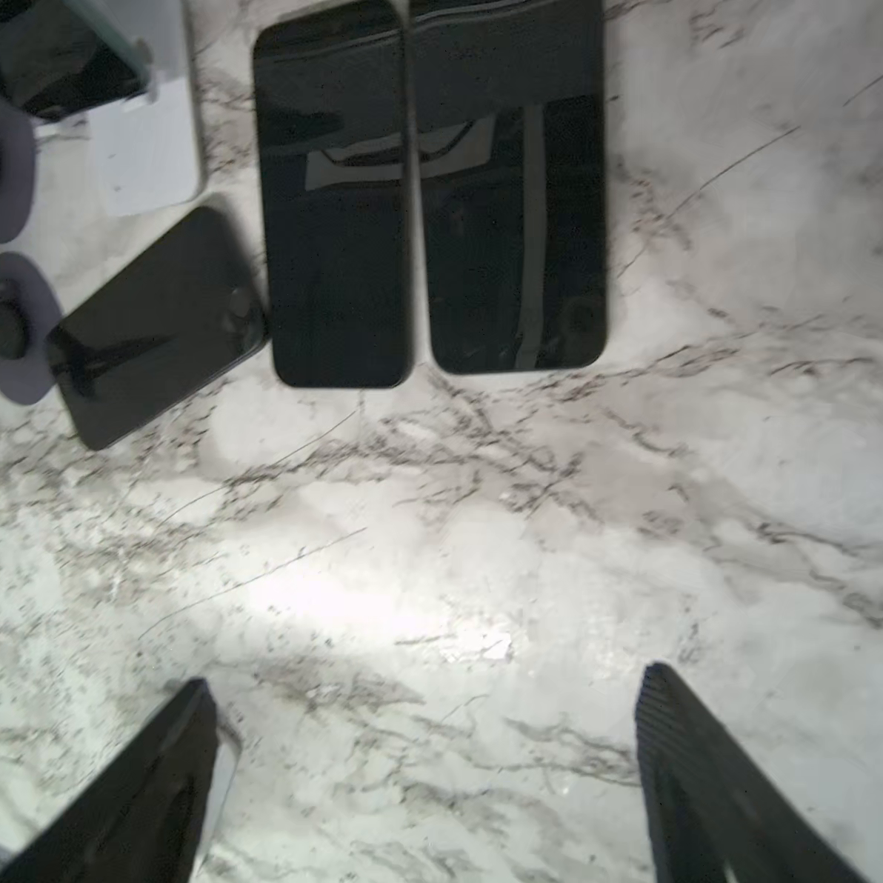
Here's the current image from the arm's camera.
**To come at the dark phone at <171, 322> from its side facing the gripper, should you approach it from its left or right, in the camera's view?**
Right.

**Suppose the dark phone at <171, 322> gets carried past the black phone at <329, 66> to its far side. Would it go left or right across the image?**
Right.

**Dragging the white stand at <146, 146> to the right in the image: away from the centre or toward the centre?**
Toward the centre.

